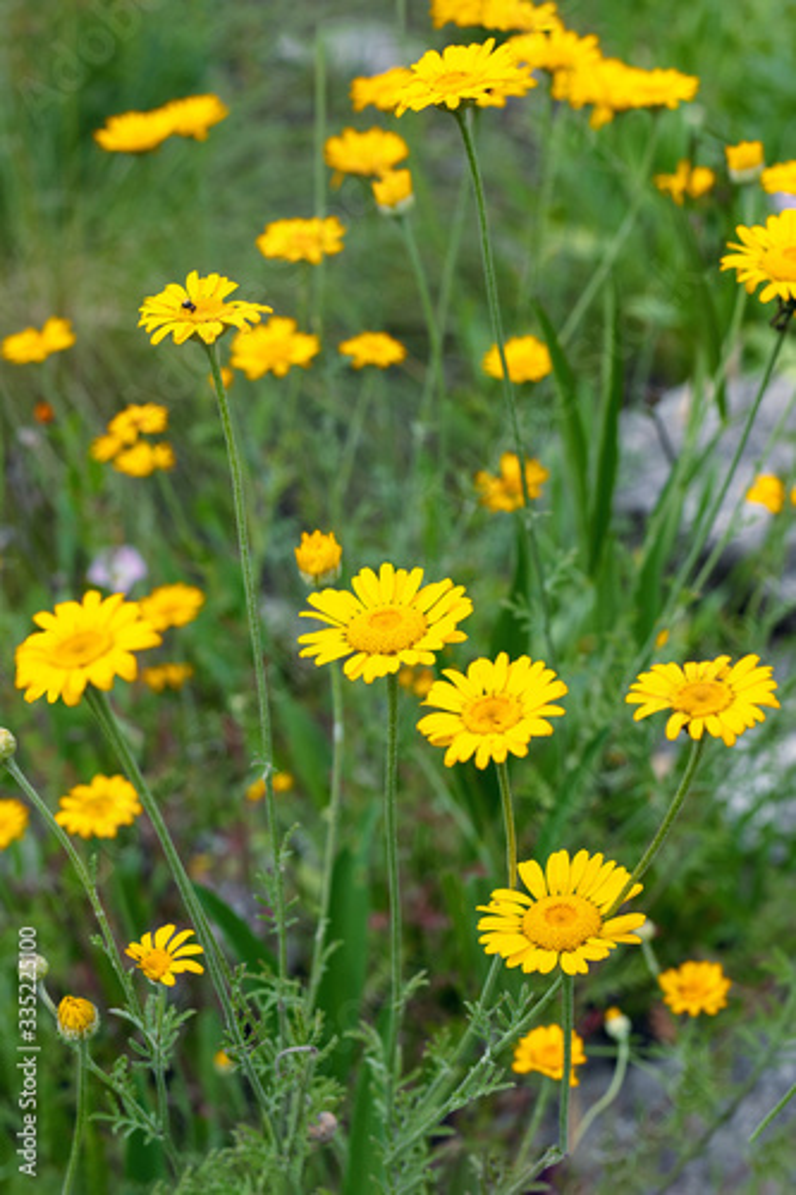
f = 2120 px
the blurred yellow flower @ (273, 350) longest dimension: 3.0 centimetres
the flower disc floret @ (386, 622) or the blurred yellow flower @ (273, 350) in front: the flower disc floret
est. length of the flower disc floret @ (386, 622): 4.1 centimetres
